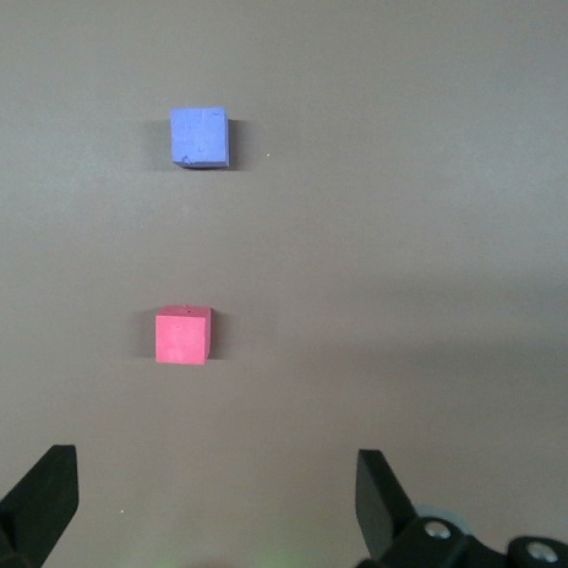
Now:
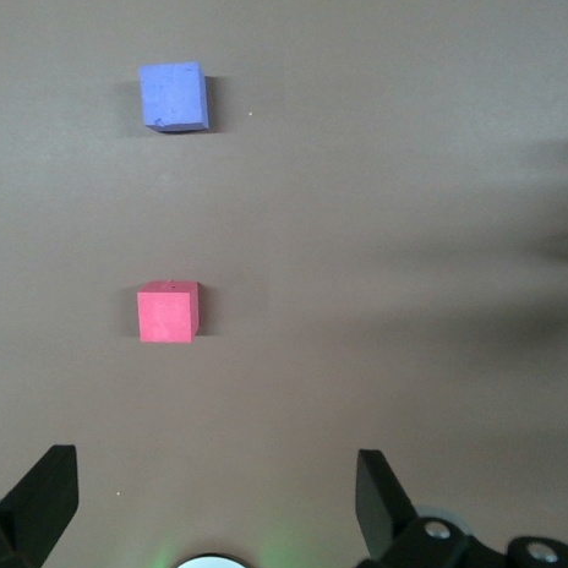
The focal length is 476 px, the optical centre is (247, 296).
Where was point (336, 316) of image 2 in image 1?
[340, 345]
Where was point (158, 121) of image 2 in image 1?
[185, 158]
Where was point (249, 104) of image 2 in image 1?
[267, 146]
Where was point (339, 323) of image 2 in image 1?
[343, 352]
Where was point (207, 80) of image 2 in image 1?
[230, 123]
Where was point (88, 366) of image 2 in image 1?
[101, 384]
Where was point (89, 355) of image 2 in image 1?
[103, 374]
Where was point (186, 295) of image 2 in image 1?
[202, 320]
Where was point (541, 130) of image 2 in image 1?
[533, 181]
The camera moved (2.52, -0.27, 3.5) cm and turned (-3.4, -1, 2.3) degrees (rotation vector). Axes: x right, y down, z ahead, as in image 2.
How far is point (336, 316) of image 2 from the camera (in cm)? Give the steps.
Same point in image 1: (340, 345)
Lens distortion: small
Corrected for the turn = (340, 345) rotated by (3.4, 1, -2.3) degrees = (350, 313)
Disparity in x = 350 − 336 = 14 px
Pixels from centre = 350 − 247 = 103 px
Depth = (focal length × move right − pixels from centre × move ahead) ÷ disparity = (476 × 2.52 − 103 × 3.5) ÷ 14 = (1199.52 − 360.5) ÷ 14 = 839.02 ÷ 14 = 59.9 cm
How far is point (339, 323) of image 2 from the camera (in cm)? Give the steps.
Same point in image 1: (343, 352)
Lens distortion: small
Corrected for the turn = (343, 352) rotated by (3.4, 1, -2.3) degrees = (353, 320)
Disparity in x = 353 − 339 = 14 px
Pixels from centre = 353 − 247 = 106 px
Depth = (focal length × move right − pixels from centre × move ahead) ÷ disparity = (476 × 2.52 − 106 × 3.5) ÷ 14 = (1199.52 − 371) ÷ 14 = 828.52 ÷ 14 = 59.2 cm
